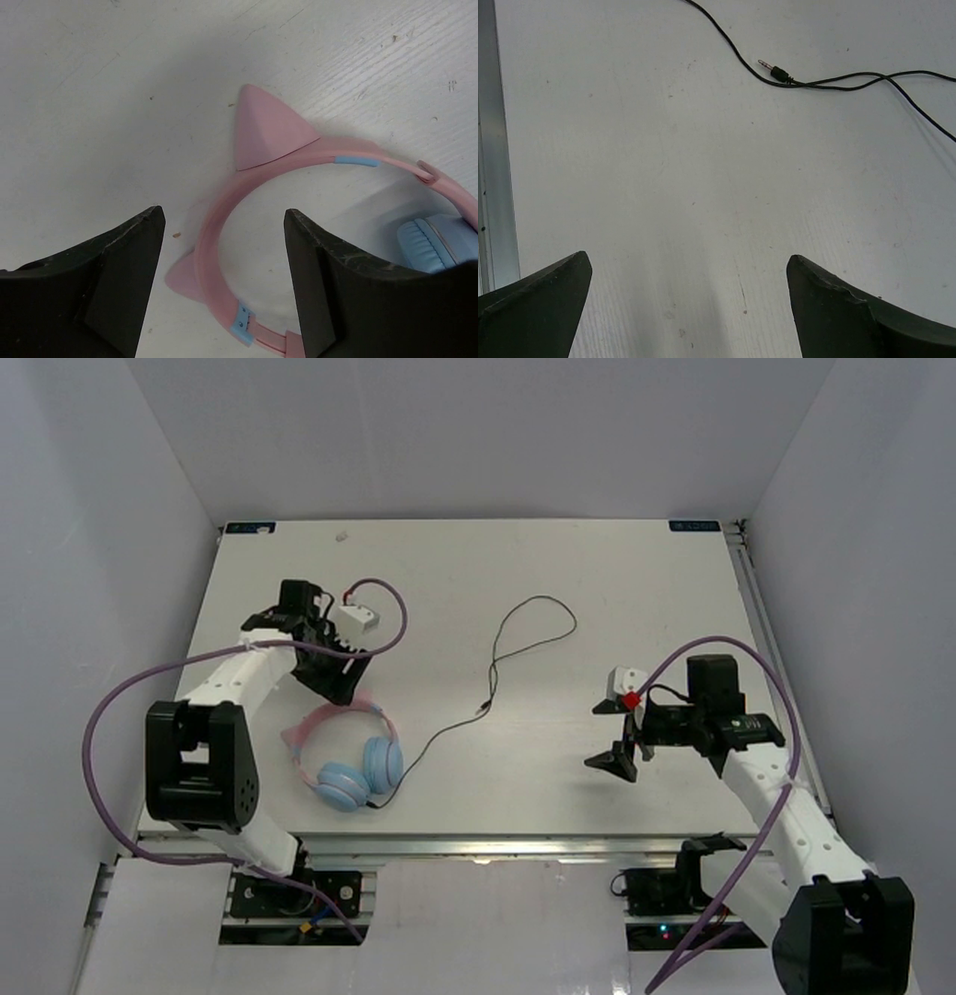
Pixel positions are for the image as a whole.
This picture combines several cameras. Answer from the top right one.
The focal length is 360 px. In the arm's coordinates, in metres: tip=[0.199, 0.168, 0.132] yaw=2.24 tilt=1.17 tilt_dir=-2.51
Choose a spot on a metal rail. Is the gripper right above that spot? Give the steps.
Metal rail: pixel (478, 134)
Going straight down, the gripper lands at: (679, 290)
Offset right in the image ~ -0.164 m
Offset up in the image ~ 0.120 m
Image right, in the arm's axes = (cos(yaw), sin(yaw)) = (cos(2.24), sin(2.24)) = (-0.620, 0.784)
Image up, in the arm's axes = (-sin(yaw), cos(yaw)) = (-0.784, -0.620)
Move = offset right * image right + offset up * image up = -0.164 * (-0.620, 0.784) + 0.120 * (-0.784, -0.620) = (0.008, -0.203) m
Goal = tip + move = (0.199, 0.168) + (0.008, -0.203) = (0.207, -0.035) m
Distance to move = sqrt(0.008**2 + (-0.203)**2) = 0.203 m
Lined up (within 0.02 m)? 0.203 >= 0.02, so no
